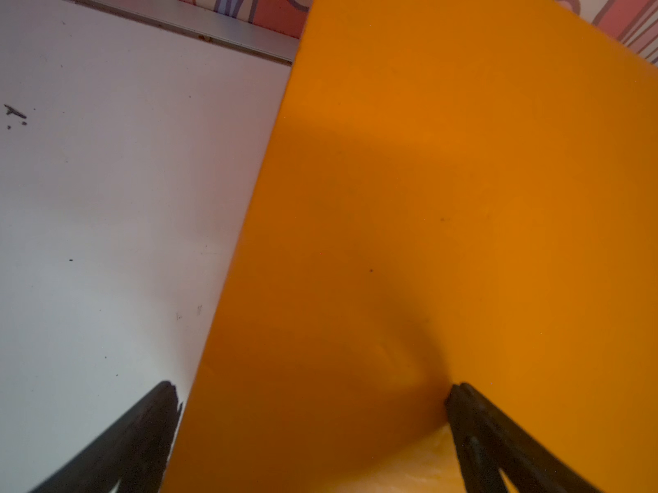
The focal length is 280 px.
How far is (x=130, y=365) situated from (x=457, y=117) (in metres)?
0.221

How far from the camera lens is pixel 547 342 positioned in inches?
4.60

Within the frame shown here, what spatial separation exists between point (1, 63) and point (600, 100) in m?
0.337

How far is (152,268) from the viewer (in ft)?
0.579

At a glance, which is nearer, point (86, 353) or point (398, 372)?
point (398, 372)

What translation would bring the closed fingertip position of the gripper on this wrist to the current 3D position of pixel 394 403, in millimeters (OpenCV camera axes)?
(30, 2, 3)

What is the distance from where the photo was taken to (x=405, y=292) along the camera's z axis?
4.02 inches

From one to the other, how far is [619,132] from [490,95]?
0.072 meters

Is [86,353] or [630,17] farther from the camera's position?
[630,17]

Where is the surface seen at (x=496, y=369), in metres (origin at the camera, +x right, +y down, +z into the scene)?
(0.063, 0.044, 0.111)

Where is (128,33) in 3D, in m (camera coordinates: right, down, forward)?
(-0.142, -0.141, 0.183)

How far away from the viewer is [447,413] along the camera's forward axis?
0.099 m

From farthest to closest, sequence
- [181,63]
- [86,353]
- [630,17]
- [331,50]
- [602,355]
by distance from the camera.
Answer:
1. [630,17]
2. [181,63]
3. [86,353]
4. [602,355]
5. [331,50]

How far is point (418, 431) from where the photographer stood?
101 mm

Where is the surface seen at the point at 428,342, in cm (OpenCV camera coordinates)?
(3.6, 3.2, 10.4)

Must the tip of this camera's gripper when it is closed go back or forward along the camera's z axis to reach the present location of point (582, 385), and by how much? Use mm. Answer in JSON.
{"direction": "forward", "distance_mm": 25}

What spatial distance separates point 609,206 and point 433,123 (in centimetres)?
9.1

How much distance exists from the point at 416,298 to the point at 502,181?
0.189ft

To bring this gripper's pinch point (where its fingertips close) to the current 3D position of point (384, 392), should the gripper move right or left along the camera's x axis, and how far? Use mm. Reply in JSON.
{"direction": "right", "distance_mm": 26}

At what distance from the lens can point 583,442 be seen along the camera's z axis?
0.120 m

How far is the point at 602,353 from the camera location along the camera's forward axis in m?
0.125

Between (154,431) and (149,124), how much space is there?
0.600 ft

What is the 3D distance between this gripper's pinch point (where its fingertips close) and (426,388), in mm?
42

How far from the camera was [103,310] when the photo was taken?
166 mm

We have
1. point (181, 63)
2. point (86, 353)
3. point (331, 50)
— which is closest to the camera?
point (331, 50)

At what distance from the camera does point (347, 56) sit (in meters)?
0.102

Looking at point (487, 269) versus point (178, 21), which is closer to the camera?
point (487, 269)
